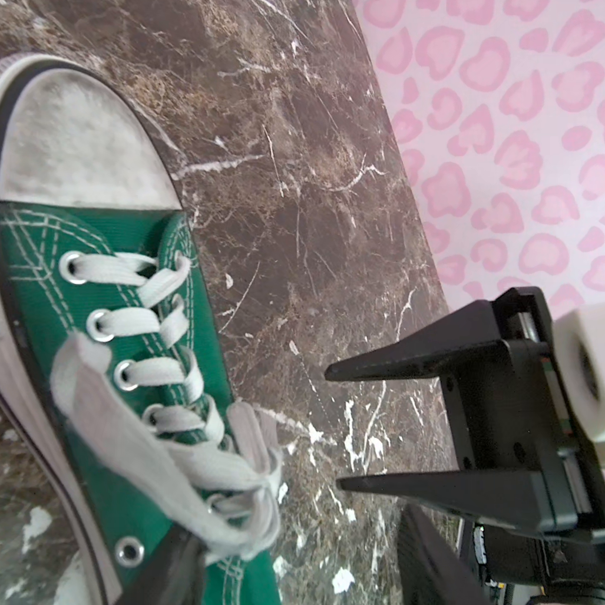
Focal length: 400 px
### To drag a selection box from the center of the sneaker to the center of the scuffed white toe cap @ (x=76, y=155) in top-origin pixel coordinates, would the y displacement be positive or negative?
negative

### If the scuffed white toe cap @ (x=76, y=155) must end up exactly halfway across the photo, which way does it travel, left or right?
right

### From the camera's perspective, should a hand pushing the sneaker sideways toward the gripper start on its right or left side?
left

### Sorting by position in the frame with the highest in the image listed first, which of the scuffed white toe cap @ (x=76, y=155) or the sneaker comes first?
the scuffed white toe cap

